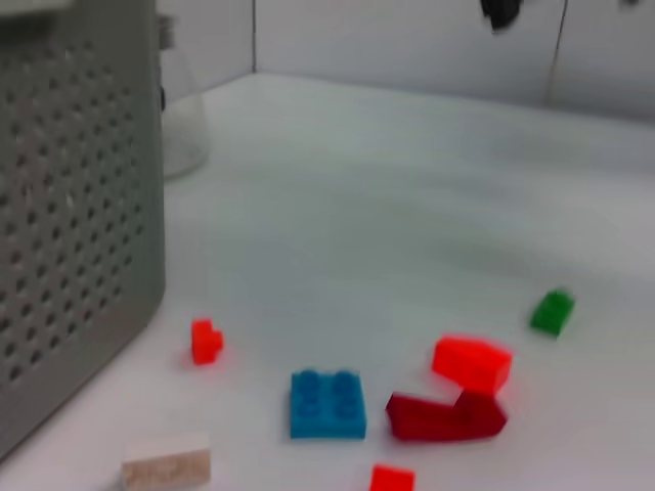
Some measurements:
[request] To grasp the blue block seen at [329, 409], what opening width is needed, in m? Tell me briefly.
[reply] I'd say 0.031 meters.
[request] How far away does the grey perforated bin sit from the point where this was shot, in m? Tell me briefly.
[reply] Its depth is about 0.244 meters.
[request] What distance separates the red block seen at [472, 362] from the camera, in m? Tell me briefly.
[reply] That's 0.289 meters.
